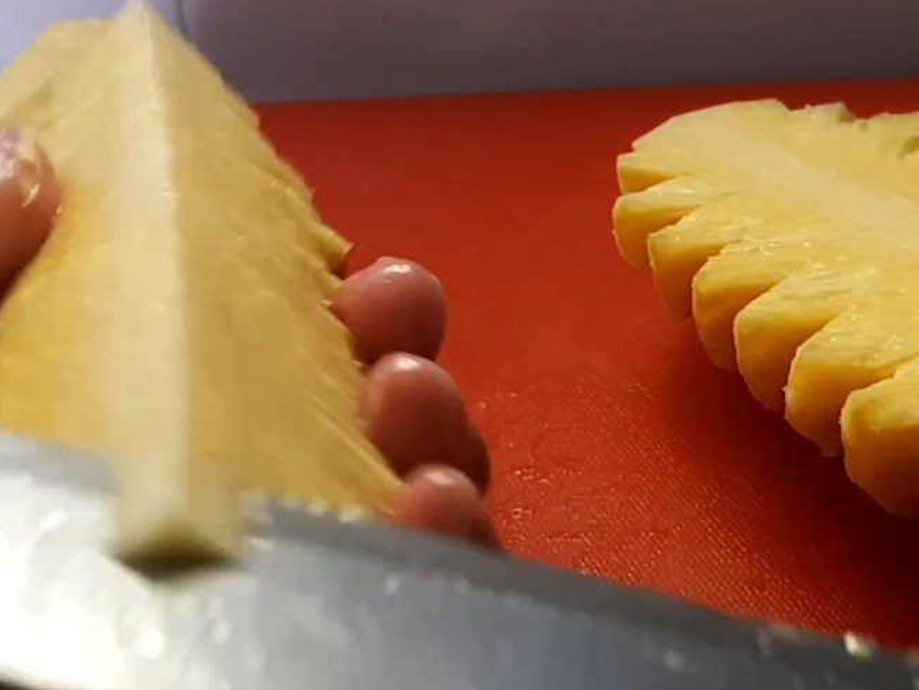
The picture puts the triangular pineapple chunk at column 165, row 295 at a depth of 30.4 cm.
